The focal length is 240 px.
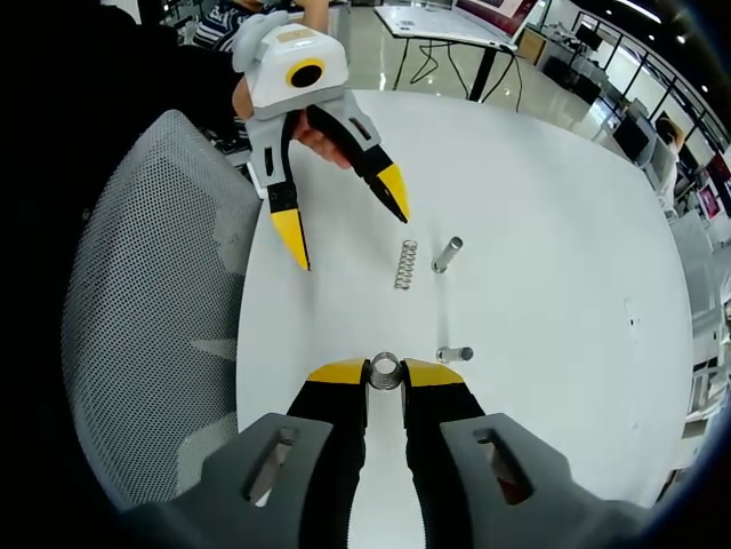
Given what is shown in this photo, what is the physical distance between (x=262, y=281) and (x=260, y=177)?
0.126 metres

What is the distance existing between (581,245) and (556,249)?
0.082m

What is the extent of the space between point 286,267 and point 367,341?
118 millimetres

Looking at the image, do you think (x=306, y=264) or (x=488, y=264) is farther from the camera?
(x=488, y=264)

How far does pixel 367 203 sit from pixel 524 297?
229mm

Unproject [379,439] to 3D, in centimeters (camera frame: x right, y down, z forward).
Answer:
(0.5, 16.3, 18.2)

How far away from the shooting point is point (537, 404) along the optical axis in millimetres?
196

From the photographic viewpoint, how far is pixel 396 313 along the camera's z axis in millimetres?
238

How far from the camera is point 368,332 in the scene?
22.8 cm

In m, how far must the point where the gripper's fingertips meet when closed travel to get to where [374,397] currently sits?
0.098

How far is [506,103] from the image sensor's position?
1.449 meters

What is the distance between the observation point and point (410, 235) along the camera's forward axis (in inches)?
10.93

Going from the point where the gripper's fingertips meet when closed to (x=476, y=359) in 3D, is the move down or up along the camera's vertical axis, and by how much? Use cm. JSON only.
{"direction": "down", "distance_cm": 3.6}

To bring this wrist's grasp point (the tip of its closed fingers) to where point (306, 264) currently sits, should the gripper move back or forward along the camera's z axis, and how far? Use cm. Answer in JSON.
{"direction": "forward", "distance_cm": 4.8}

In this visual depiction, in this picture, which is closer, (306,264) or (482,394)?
(306,264)

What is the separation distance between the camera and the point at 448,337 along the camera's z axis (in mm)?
229

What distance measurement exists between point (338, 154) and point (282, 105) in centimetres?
8.2

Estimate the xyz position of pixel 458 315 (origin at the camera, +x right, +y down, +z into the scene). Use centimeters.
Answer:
(8.8, 5.3, 24.0)

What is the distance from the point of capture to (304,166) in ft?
1.044

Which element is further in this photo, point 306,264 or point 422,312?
point 422,312

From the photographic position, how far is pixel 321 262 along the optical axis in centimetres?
25.7

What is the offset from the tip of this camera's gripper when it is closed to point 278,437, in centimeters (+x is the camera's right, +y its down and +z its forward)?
(-3.1, -1.3, -7.4)

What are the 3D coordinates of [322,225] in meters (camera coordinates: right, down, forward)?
(-0.061, -0.045, 0.277)

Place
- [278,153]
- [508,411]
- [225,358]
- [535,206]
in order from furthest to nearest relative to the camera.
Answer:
[535,206] > [225,358] > [508,411] > [278,153]

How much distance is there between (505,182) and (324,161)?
0.917ft

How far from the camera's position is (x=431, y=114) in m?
0.385

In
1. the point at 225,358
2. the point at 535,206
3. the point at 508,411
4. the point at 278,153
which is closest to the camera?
the point at 278,153
